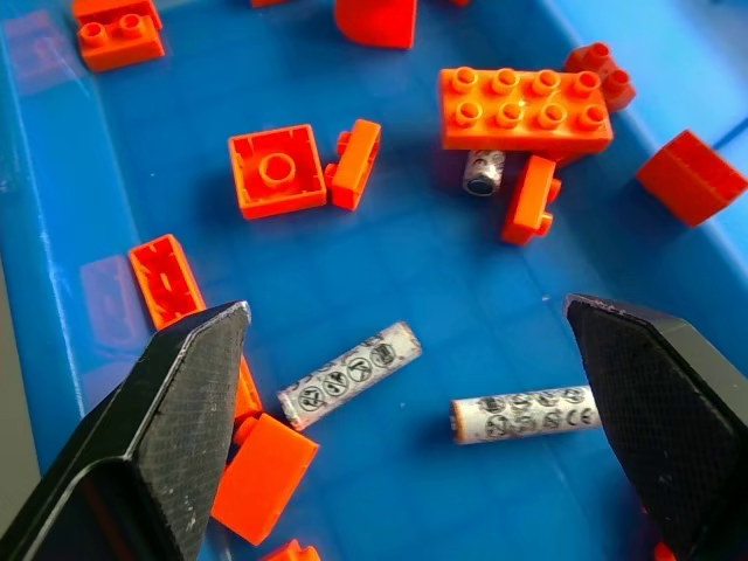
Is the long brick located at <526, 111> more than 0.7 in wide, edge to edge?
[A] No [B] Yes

[B]

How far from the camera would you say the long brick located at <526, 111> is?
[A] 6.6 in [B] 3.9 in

[A]

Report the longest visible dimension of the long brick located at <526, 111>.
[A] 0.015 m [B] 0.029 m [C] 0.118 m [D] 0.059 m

[D]

